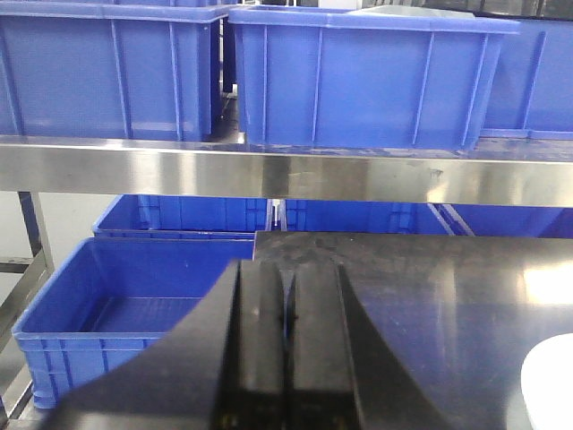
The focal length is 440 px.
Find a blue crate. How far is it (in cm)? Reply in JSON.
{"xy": [329, 78], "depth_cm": 55.2}
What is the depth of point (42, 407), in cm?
76.2
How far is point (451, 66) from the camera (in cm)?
54.8
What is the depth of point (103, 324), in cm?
97.1
